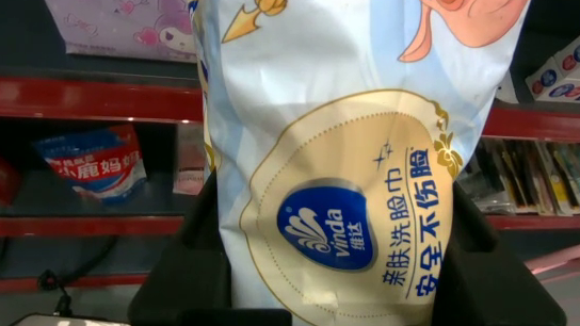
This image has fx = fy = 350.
[request] how much further is the spot at pixel (x=577, y=183) than the spot at pixel (x=26, y=80) from the cam
(in centimeters)
[reply] 55.6 centimeters.
[request] Estimate how far from the lens the pink pack at pixel (x=116, y=15) is. (in centimeters)
[reply] 29.2 centimeters.
[request] Is the distance from the camera to the spot at pixel (x=143, y=208) smaller than the distance from the camera to the spot at pixel (x=37, y=99)? (yes/no)
[reply] No.
[request] Find which of the spot at pixel (x=81, y=18) and the spot at pixel (x=181, y=155) lies farther from the camera.
[reply] The spot at pixel (x=181, y=155).
